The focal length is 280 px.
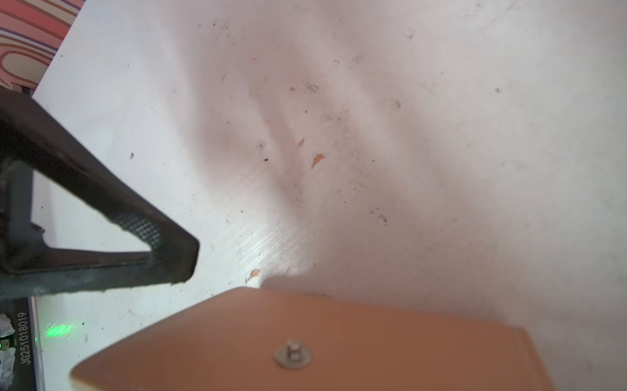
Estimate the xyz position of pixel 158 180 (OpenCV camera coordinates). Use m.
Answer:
(-0.104, -0.010, 0.180)

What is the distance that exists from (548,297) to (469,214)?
3.1 cm

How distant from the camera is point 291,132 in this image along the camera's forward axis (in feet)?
0.450

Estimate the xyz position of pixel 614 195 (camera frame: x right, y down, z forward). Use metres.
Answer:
(0.087, 0.000, 0.085)

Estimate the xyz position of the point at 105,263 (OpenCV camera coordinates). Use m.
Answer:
(-0.072, 0.022, 0.093)

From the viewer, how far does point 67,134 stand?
0.290 ft

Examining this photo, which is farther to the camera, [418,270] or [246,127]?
[246,127]

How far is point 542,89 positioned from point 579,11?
0.083 feet

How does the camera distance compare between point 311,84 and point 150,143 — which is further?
point 150,143

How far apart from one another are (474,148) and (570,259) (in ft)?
0.136

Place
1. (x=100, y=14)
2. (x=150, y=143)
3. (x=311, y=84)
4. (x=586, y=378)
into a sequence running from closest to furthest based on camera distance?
(x=586, y=378) → (x=311, y=84) → (x=150, y=143) → (x=100, y=14)

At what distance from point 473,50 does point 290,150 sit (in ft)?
0.277

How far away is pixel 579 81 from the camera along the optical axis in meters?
0.090

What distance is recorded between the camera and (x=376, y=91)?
0.392 ft

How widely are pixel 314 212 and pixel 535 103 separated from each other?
0.089m

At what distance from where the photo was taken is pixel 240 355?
74 millimetres

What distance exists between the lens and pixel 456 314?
3.95 inches

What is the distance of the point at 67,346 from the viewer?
21.5cm

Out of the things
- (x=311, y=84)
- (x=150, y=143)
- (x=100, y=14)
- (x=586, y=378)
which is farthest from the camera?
(x=100, y=14)

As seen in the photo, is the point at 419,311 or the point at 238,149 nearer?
the point at 419,311

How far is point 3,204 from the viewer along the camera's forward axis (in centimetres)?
8.2

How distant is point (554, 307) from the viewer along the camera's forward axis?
0.089m

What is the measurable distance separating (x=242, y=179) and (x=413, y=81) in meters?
0.094
